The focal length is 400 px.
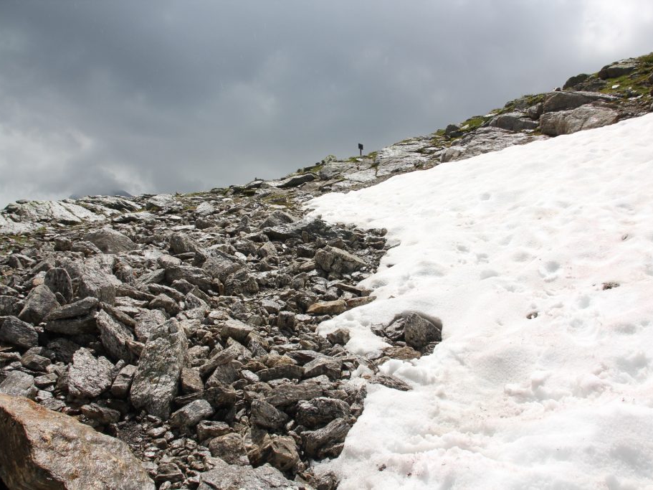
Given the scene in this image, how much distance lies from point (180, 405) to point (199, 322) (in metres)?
2.98

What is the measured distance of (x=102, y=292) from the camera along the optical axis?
33.9 ft

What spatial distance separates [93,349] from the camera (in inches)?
337

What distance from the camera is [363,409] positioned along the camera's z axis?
7.59 meters

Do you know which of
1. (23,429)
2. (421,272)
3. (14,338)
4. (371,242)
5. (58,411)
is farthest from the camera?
(371,242)

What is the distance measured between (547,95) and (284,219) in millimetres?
38446

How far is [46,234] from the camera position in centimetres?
2262

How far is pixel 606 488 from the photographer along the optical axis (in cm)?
511

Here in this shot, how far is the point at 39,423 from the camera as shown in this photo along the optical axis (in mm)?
5668

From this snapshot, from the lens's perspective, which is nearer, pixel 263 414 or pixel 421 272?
pixel 263 414

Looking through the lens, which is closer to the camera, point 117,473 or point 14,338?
point 117,473

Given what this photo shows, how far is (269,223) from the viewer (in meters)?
20.1

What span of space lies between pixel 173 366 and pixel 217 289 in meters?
5.26

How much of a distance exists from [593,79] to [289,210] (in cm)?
4388

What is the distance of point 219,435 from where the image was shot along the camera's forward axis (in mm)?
6791

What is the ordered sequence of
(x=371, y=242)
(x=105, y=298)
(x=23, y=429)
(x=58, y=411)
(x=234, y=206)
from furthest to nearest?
(x=234, y=206), (x=371, y=242), (x=105, y=298), (x=58, y=411), (x=23, y=429)

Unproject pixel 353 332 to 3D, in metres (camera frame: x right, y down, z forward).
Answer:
(0.70, 2.30, 10.53)

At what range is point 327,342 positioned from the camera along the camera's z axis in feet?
32.6

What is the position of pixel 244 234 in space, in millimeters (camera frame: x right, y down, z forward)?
(-3978, -518, 19501)

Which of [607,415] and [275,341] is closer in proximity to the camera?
[607,415]

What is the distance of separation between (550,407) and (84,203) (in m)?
33.5

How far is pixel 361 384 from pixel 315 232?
1100 cm

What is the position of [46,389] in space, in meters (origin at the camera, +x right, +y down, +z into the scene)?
(-5.06, 2.62, 7.40)
